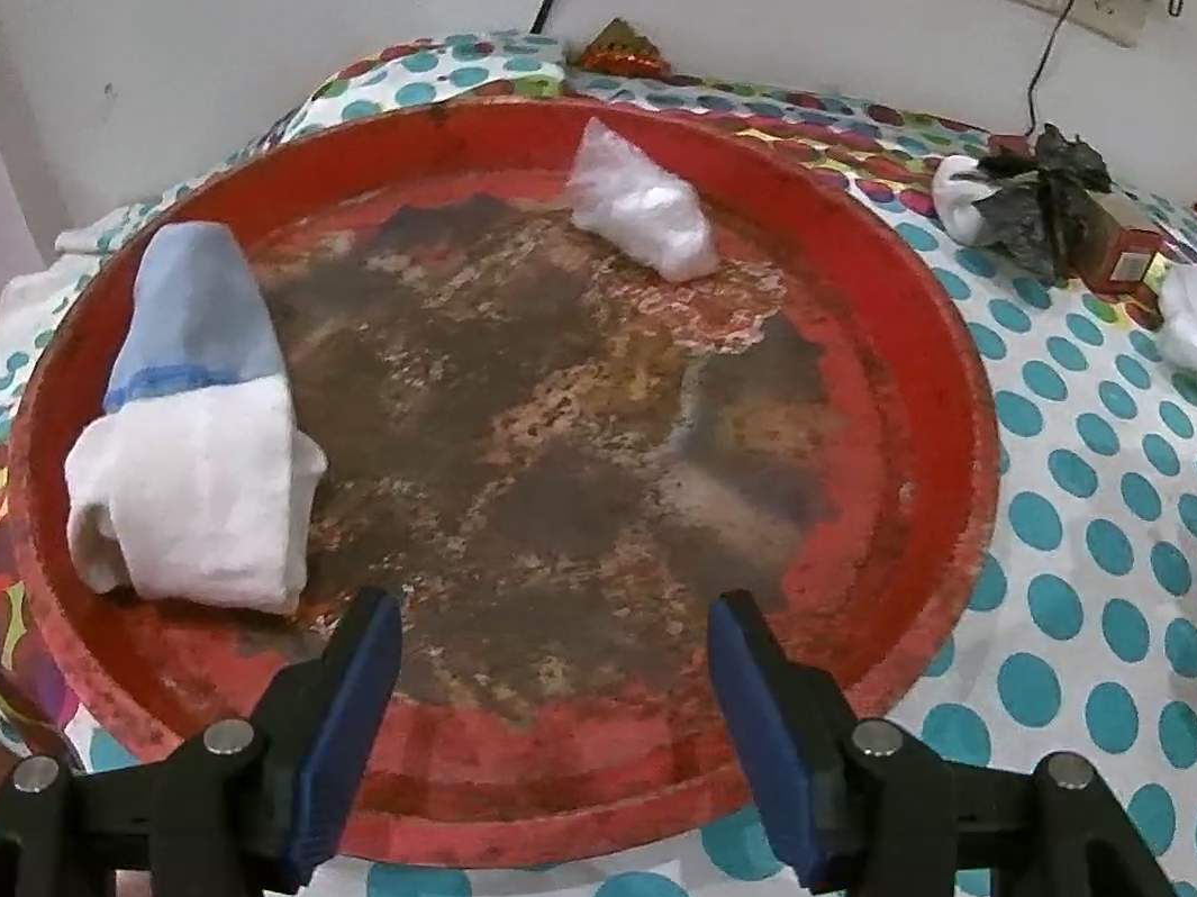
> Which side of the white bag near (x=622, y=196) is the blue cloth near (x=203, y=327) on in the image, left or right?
Left
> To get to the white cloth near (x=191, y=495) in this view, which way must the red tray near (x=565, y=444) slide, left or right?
Left
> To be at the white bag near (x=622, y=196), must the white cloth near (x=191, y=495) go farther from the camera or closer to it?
Farther
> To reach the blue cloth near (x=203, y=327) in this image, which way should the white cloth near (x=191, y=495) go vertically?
Up
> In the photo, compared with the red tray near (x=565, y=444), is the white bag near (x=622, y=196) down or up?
Up
